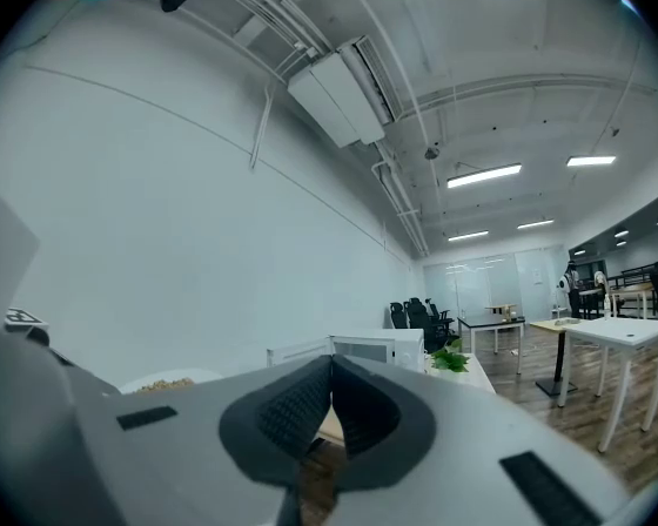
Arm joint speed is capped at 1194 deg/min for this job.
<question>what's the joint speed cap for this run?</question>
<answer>1194 deg/min</answer>
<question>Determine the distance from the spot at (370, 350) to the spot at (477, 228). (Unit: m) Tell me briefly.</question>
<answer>roughly 6.15 meters</answer>
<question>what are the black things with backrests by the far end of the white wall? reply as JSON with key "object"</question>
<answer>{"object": "office chairs"}</answer>
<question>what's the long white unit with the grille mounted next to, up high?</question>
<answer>the white wall, near the ceiling</answer>
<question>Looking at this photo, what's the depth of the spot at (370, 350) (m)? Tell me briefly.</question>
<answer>It's 0.75 meters away.</answer>
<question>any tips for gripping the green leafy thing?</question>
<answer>grip gently, don't crush the leaves</answer>
